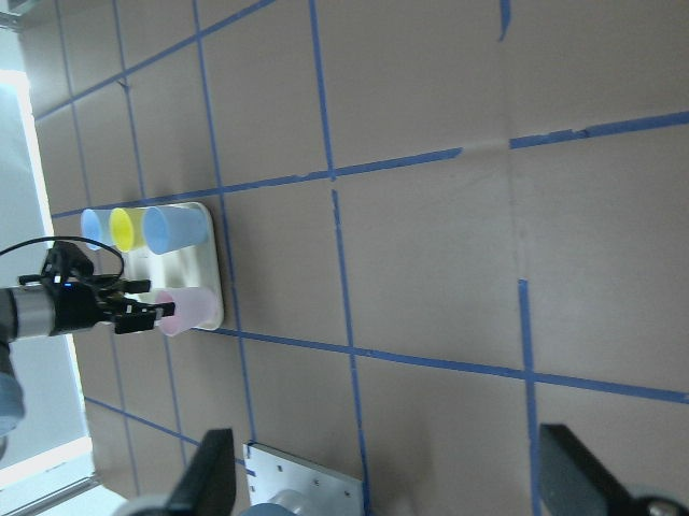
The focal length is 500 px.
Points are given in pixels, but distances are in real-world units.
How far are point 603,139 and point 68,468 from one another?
1520 mm

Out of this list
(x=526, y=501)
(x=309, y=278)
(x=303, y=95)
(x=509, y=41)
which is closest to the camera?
(x=509, y=41)

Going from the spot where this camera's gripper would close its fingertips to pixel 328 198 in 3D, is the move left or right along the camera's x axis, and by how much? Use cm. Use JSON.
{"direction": "left", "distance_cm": 3.5}

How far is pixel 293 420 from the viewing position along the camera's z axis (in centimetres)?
77.8

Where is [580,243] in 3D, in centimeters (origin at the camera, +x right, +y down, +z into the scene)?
(22.0, -1.4, 47.0)

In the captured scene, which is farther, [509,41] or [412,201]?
[412,201]

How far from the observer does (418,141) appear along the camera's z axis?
56.3 cm

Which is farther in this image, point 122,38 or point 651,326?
point 122,38

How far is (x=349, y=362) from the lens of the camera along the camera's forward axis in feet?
2.240

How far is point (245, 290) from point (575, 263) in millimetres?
505

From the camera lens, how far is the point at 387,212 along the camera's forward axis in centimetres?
60.5

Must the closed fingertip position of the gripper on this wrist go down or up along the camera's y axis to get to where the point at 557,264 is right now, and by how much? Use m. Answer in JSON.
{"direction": "up", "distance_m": 0.051}

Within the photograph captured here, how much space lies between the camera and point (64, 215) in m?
1.206

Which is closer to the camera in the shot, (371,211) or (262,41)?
(371,211)

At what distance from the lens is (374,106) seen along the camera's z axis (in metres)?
0.594

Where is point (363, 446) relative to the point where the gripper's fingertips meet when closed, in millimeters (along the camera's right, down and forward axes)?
(11, 203, 531)

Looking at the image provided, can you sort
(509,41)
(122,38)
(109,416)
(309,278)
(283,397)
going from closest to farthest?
1. (509,41)
2. (309,278)
3. (283,397)
4. (122,38)
5. (109,416)

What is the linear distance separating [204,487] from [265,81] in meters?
0.664

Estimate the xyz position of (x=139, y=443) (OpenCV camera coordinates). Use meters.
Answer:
(-0.473, 0.424, 1.141)

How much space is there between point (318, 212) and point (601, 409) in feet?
1.323

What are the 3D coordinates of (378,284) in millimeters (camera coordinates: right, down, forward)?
(40, 33, 631)

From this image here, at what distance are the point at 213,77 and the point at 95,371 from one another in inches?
32.91

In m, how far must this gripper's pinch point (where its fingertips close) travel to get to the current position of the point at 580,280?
0.380

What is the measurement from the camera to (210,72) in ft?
2.540

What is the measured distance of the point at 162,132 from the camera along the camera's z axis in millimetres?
884

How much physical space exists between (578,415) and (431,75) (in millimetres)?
383

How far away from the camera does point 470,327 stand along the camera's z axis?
0.557 meters
